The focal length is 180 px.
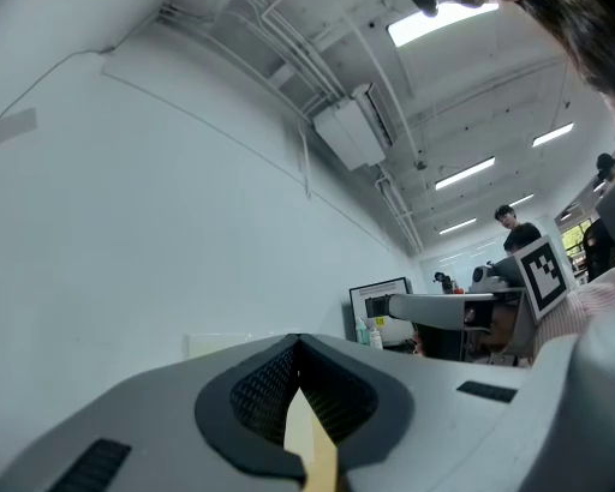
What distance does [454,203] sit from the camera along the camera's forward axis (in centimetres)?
488.7

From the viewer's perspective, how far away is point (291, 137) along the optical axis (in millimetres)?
1625

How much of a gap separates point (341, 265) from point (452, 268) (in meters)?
6.747

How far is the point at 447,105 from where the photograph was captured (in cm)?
195.9

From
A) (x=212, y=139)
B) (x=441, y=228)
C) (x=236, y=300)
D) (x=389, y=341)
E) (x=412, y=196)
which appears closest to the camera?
(x=236, y=300)

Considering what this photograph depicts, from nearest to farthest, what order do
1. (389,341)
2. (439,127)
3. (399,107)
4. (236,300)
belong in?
1. (236,300)
2. (389,341)
3. (399,107)
4. (439,127)

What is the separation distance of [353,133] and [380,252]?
181.7 centimetres

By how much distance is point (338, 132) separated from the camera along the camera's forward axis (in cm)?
178.5

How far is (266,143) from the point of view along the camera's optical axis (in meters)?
1.260

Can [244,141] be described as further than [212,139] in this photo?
Yes

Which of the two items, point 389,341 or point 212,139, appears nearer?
point 212,139

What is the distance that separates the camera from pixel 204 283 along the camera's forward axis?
0.634 m

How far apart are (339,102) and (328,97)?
132mm

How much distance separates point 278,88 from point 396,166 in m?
2.925

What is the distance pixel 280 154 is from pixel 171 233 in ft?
3.607

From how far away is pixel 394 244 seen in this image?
13.719 feet

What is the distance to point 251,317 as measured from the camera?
74.9cm

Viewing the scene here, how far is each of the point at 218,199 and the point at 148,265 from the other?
439 millimetres

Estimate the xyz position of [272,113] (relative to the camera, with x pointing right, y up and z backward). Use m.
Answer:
(-0.333, 1.282, -1.495)

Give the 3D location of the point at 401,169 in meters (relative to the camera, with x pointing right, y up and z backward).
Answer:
(2.062, 1.658, -3.544)

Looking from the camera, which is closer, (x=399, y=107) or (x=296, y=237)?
(x=296, y=237)

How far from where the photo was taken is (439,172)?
11.496ft

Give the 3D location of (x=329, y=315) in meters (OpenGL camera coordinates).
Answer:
(0.156, -0.482, -1.213)
